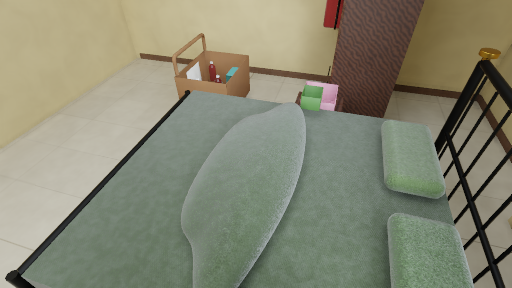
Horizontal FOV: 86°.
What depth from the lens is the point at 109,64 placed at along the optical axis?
411.3 centimetres

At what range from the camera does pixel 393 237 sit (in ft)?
4.414

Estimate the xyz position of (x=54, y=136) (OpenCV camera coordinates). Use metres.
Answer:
(-2.243, -0.083, 3.072)

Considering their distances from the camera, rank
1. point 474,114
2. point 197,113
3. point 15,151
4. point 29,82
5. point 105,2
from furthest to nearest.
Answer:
1. point 105,2
2. point 474,114
3. point 29,82
4. point 15,151
5. point 197,113

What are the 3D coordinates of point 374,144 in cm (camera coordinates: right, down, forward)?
(86.8, 0.4, 202.2)

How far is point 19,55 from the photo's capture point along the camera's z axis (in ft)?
9.612

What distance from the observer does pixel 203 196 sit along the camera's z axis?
1.534 metres

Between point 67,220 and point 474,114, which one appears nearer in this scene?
point 67,220

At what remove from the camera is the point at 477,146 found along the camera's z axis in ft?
9.372

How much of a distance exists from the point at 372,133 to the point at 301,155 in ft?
2.226

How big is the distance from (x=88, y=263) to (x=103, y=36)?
3.572 metres

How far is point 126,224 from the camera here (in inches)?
60.55

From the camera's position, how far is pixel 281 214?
59.46 inches

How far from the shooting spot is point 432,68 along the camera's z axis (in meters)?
3.431

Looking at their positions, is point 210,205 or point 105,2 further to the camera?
point 105,2

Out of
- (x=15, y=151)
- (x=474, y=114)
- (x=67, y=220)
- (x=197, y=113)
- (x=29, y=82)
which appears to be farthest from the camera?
(x=474, y=114)

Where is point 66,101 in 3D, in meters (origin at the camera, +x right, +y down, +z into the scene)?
(-2.437, -0.547, 3.550)

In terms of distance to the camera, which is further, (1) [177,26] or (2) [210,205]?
(1) [177,26]

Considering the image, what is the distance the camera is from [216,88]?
9.725 ft

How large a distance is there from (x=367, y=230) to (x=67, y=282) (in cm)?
151.5

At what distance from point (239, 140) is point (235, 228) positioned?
672 mm

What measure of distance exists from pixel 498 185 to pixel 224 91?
2714 mm

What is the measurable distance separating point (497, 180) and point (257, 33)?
3.132 meters
